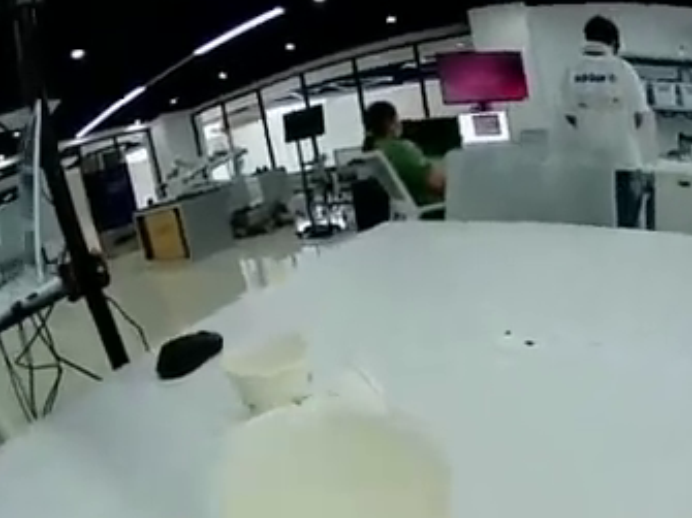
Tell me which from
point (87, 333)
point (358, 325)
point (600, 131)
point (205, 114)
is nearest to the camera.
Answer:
point (358, 325)

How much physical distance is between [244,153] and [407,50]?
94.33 inches

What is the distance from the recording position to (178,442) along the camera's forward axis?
369mm

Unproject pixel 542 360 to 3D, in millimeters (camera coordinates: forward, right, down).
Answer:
(409, 205, 99)

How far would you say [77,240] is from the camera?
61.5cm

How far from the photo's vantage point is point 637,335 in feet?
1.363

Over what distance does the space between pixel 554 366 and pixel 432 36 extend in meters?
5.269

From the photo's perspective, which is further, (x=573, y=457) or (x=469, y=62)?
(x=469, y=62)

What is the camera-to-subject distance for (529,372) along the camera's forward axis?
39.2 cm

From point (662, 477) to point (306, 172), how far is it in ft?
16.015

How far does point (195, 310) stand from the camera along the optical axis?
3.057m

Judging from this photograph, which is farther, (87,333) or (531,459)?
(87,333)

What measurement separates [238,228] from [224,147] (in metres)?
1.315

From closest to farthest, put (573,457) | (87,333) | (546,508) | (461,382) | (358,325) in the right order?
1. (546,508)
2. (573,457)
3. (461,382)
4. (358,325)
5. (87,333)

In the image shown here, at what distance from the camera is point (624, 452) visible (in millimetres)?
258

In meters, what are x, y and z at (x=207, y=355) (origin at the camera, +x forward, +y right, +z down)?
(0.539, -0.182, 0.125)

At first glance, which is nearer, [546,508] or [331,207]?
[546,508]

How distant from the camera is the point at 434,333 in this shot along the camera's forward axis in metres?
0.509

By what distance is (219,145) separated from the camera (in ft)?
18.700

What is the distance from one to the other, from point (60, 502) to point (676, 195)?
2.805m

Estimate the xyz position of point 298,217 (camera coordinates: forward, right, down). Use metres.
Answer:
(5.340, -0.582, -0.517)

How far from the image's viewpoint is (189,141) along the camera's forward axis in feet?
18.376

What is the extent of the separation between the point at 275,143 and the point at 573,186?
16.477 ft
